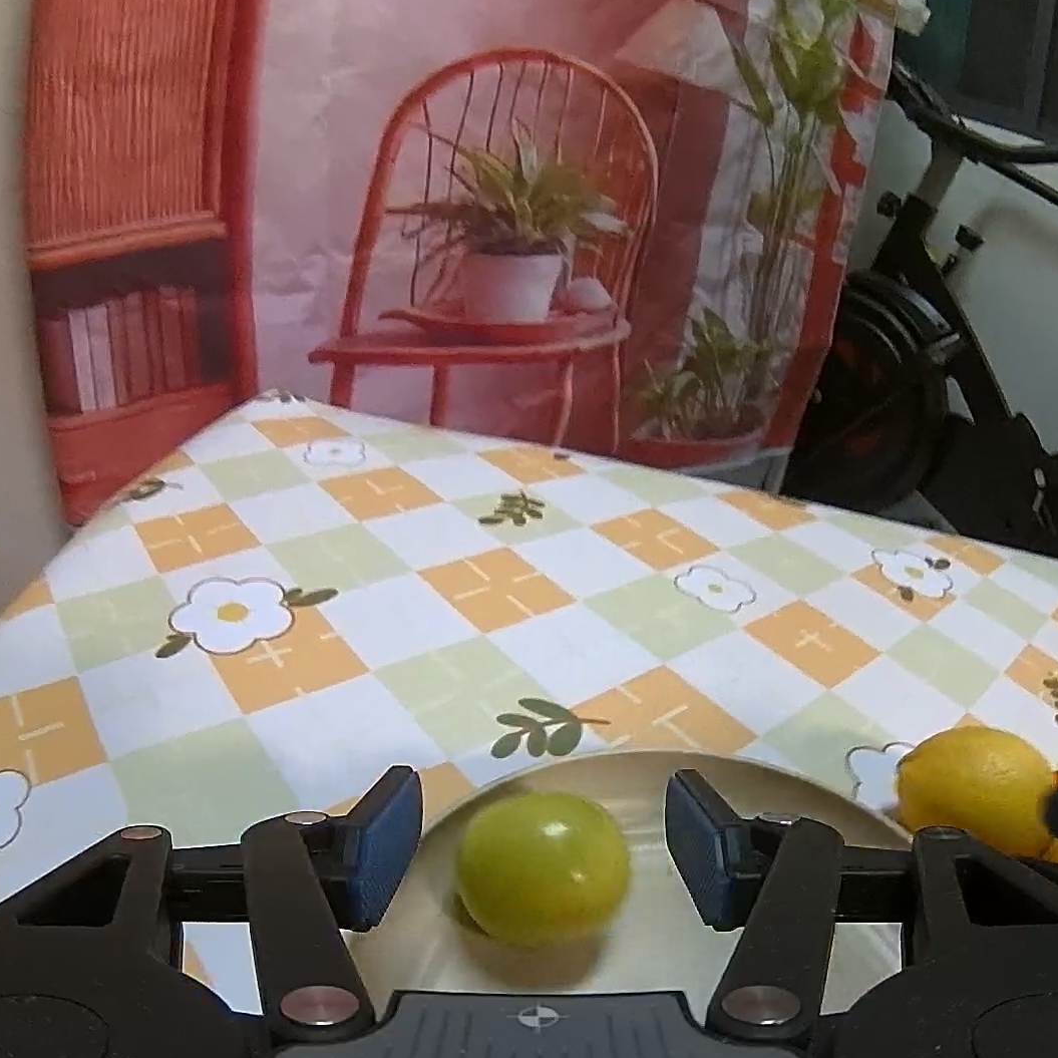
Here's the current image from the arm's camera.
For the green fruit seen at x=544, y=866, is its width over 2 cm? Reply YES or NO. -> YES
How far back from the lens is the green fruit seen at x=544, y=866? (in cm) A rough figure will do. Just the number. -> 19
